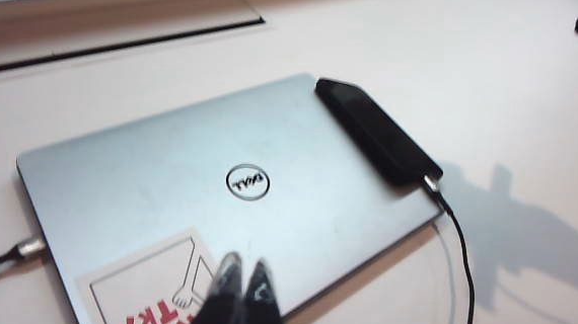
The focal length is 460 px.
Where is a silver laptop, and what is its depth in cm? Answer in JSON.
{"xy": [150, 178], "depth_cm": 39.6}
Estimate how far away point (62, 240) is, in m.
0.34
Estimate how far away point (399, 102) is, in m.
0.59
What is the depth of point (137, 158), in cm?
41.0
